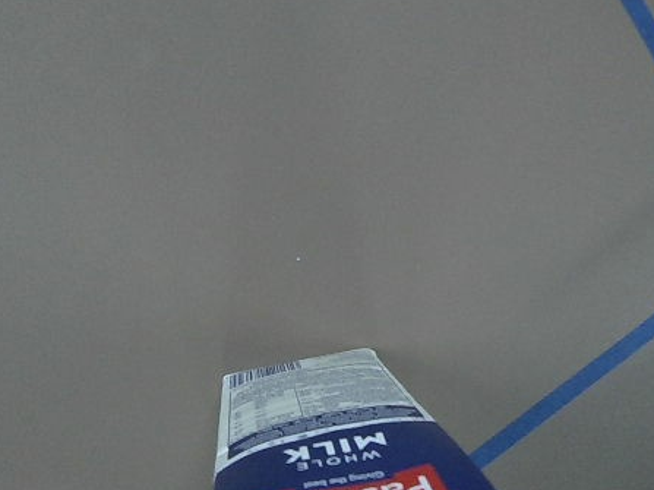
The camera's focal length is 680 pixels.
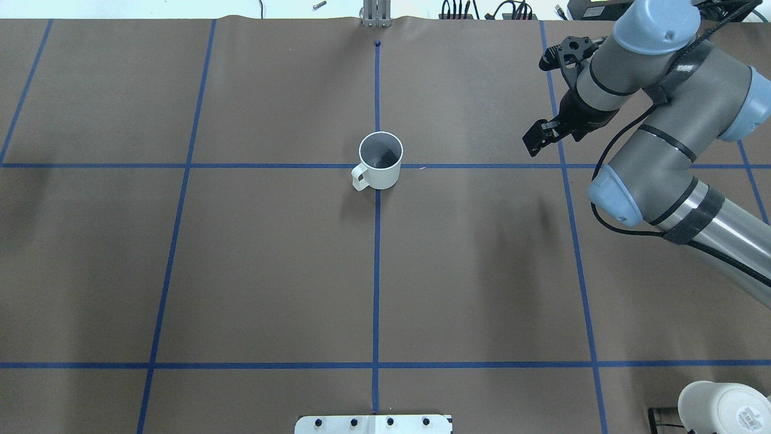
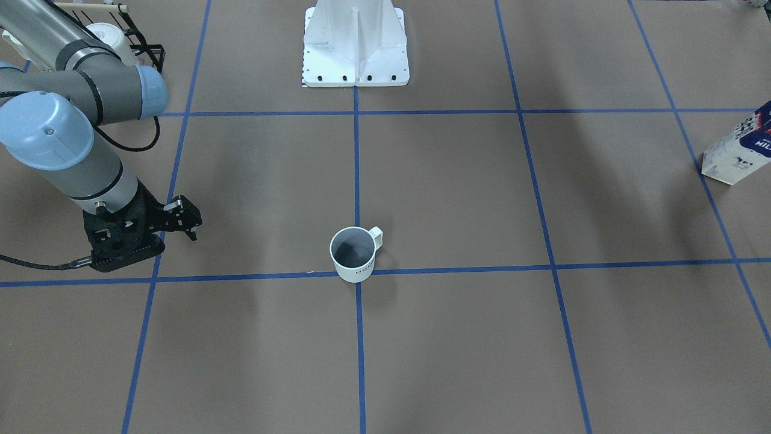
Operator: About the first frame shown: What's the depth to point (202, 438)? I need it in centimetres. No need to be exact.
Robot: 31 centimeters or so.
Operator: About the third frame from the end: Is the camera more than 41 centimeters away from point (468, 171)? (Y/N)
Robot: N.
